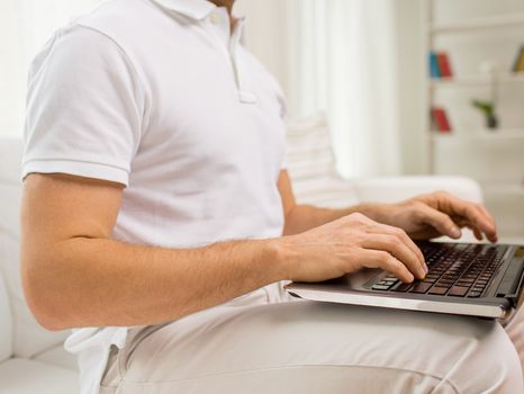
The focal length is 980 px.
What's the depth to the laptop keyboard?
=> 104.9 cm
